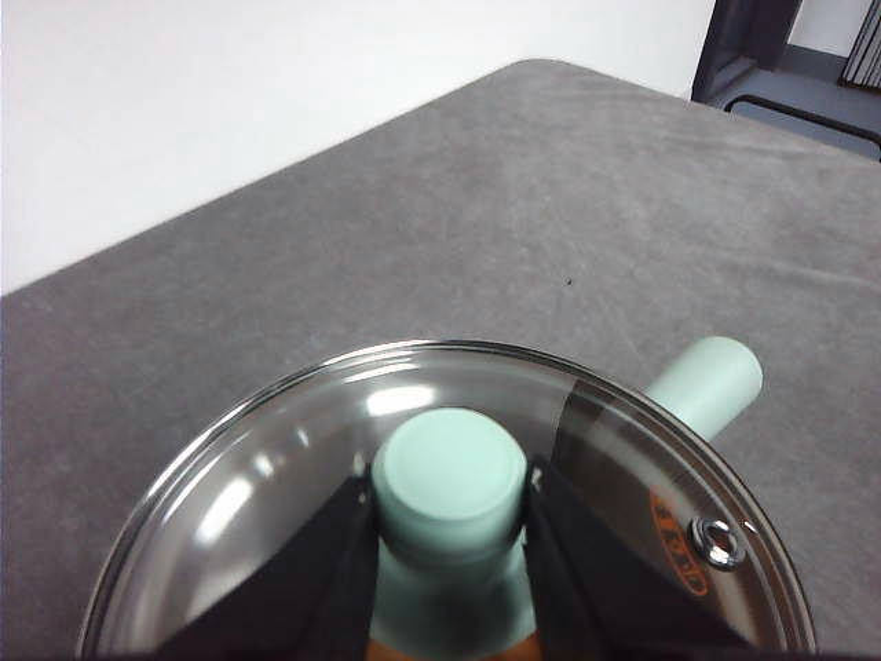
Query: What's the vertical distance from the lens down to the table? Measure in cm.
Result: It's 29.7 centimeters up.
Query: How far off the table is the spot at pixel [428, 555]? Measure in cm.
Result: Its height is 19.0 centimeters.
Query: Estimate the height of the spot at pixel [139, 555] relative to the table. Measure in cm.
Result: It's 14.8 centimeters up.
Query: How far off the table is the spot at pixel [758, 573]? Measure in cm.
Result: It's 15.0 centimeters up.
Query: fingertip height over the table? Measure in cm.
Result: I'd estimate 19.0 centimeters.
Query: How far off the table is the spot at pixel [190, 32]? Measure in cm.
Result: Its height is 12.9 centimeters.
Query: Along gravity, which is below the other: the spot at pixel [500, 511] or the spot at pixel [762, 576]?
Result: The spot at pixel [762, 576] is lower.
